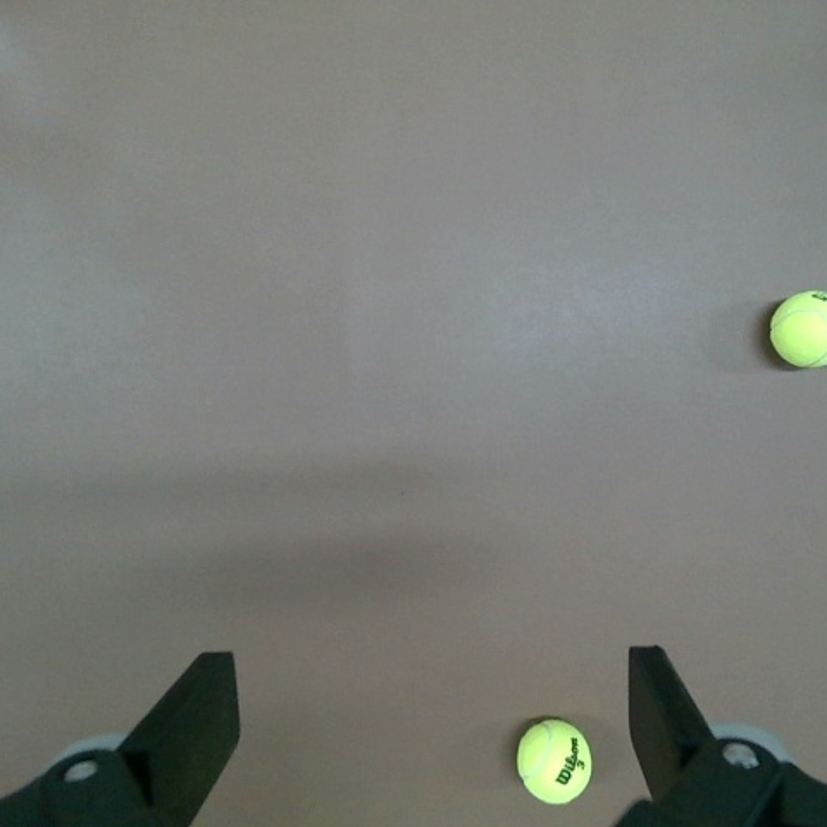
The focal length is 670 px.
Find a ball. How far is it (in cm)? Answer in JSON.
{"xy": [812, 328], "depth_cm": 56.5}
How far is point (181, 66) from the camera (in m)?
0.586
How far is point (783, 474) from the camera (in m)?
0.628
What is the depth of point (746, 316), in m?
0.615
